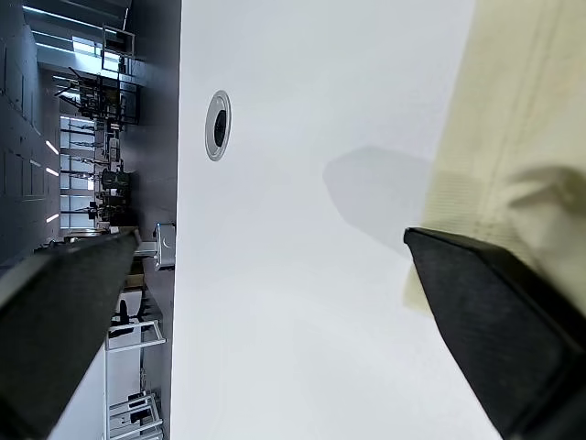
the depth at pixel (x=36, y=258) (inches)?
2.5 inches.
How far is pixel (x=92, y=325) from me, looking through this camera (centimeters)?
7.2 centimeters.
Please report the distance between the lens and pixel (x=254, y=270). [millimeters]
211 millimeters.
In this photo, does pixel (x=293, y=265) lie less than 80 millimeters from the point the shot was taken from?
No.
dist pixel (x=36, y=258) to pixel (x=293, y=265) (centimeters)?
12.3 centimeters.
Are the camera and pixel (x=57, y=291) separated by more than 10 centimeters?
No.
